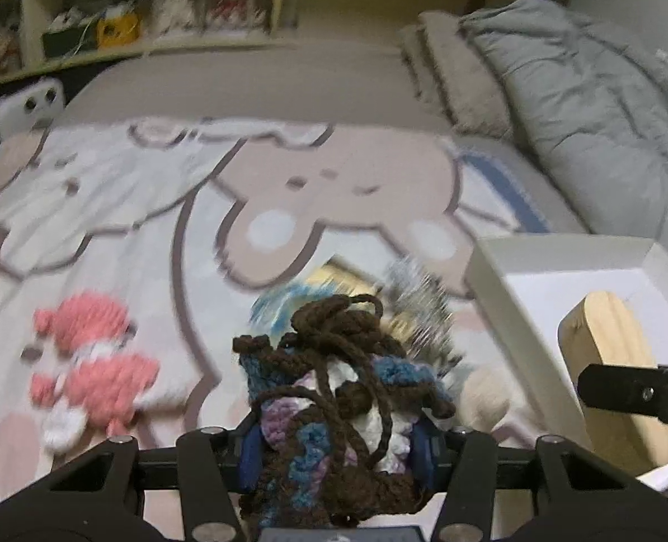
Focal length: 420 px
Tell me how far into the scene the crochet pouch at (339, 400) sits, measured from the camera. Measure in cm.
Estimated at 12.2 cm.
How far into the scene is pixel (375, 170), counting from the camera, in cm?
Somewhere near 53.5 cm.
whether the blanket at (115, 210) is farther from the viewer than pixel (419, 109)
No.
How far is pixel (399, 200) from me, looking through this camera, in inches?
Pixel (399, 200) sits about 19.3 in away.
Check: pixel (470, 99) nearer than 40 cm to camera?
No.
